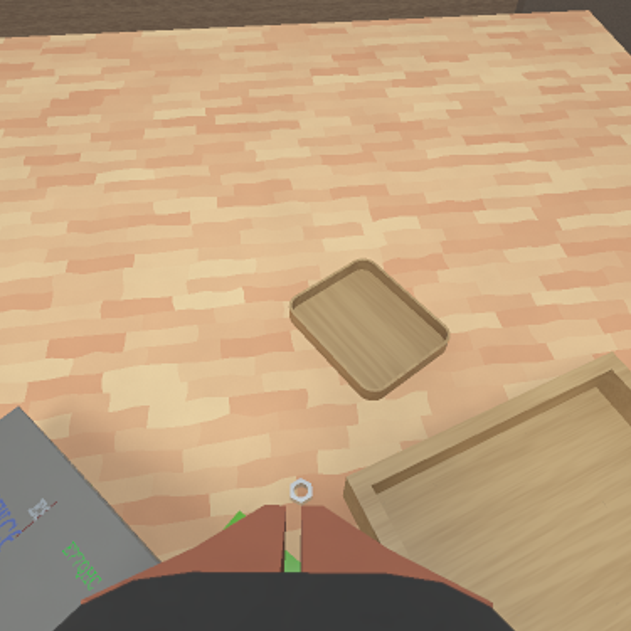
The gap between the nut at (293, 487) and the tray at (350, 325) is 0.052 meters.
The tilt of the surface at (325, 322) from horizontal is 0 deg.
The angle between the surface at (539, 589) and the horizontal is 0 deg.
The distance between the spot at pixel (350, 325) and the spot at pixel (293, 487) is 0.095 meters.
